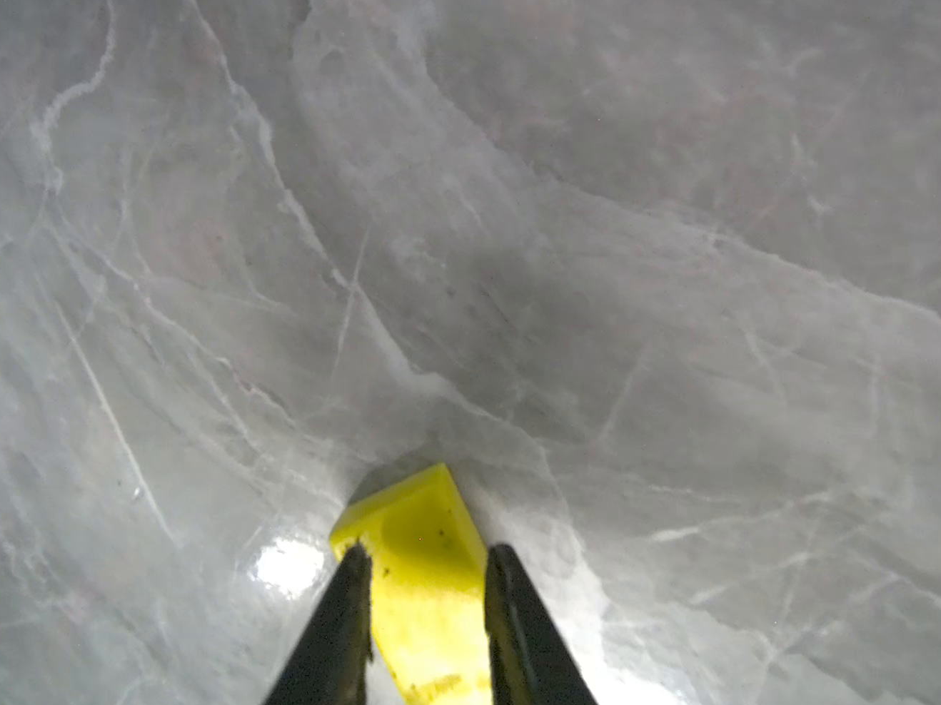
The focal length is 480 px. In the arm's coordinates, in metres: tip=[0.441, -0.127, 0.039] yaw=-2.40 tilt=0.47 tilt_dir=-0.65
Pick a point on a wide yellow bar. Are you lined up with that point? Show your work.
Wide yellow bar: pixel (413, 526)
Going straight down, the gripper lands at: (440, 545)
Error right in the picture ≈ -0.006 m
Error up in the picture ≈ 0.003 m
Picture right, in the arm's axes = (cos(yaw), sin(yaw)) = (cos(-2.40), sin(-2.40)) = (-0.737, -0.675)
Picture up, in the arm's axes = (-sin(yaw), cos(yaw)) = (0.675, -0.737)
Move = error right × picture right + error up × picture up = -0.006 × (-0.737, -0.675) + 0.003 × (0.675, -0.737) = (0.006, 0.002) m
Target = tip + move = (0.441, -0.127) + (0.006, 0.002) = (0.447, -0.125) m
Distance to move = √(0.006² + 0.002²) = 0.006 m
Lined up (within 0.02 m)? 0.006 < 0.02, so yes
